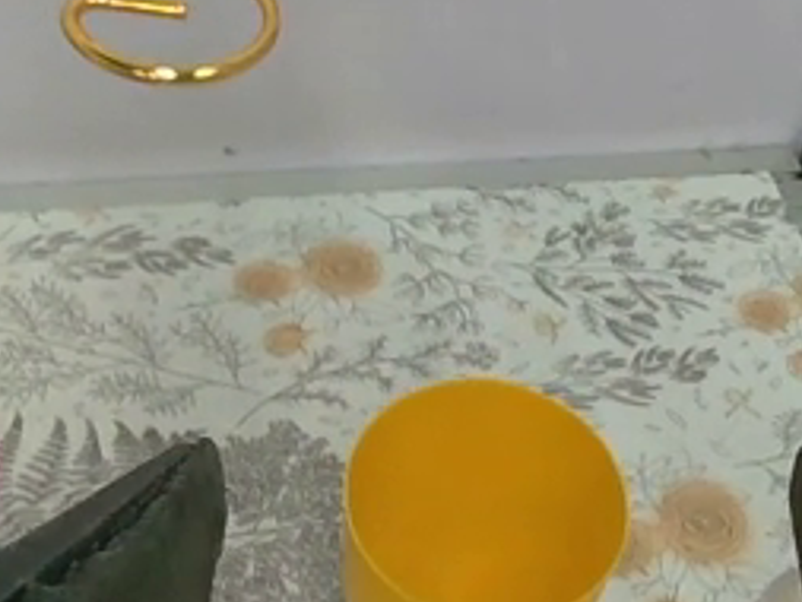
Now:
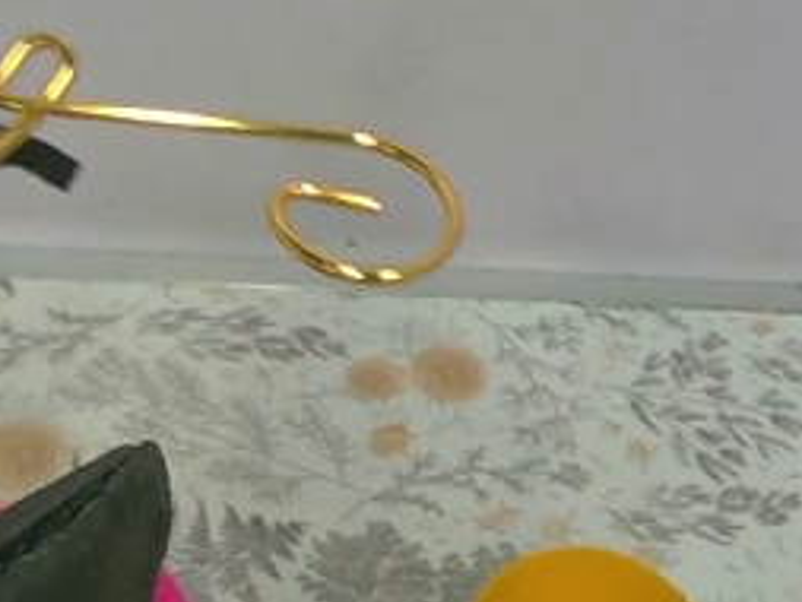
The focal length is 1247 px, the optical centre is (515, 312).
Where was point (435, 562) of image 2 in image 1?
[343, 454]
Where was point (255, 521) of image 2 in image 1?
[148, 434]
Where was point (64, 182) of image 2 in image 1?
out of view
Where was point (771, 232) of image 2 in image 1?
[663, 96]
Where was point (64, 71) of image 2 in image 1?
out of view
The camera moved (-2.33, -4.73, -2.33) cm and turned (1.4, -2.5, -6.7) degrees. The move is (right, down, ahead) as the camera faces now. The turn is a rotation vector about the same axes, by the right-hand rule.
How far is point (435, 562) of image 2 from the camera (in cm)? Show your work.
Same point in image 1: (343, 454)
Lens distortion: small
Without the rotation = (343, 454) rotated by (-1.4, 2.5, 6.7) degrees = (381, 466)
Shift in y = 466 − 562 = -96 px
Pixels from centre = 466 − 312 = 154 px
Depth = (focal length × move down − pixels from centre × move ahead) ÷ shift = (1247 × (-4.73) − 154 × (-2.33)) ÷ (-96) = (-5898.31 − (-358.82)) ÷ (-96) = -5539.49 ÷ (-96) = 57.7 cm
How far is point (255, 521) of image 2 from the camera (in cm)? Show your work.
Same point in image 1: (148, 434)
Lens distortion: small
Without the rotation = (148, 434) rotated by (-1.4, 2.5, 6.7) degrees = (192, 423)
Shift in y = 423 − 521 = -98 px
Pixels from centre = 423 − 312 = 111 px
Depth = (focal length × move down − pixels from centre × move ahead) ÷ shift = (1247 × (-4.73) − 111 × (-2.33)) ÷ (-98) = (-5898.31 − (-258.63)) ÷ (-98) = -5639.68 ÷ (-98) = 57.5 cm
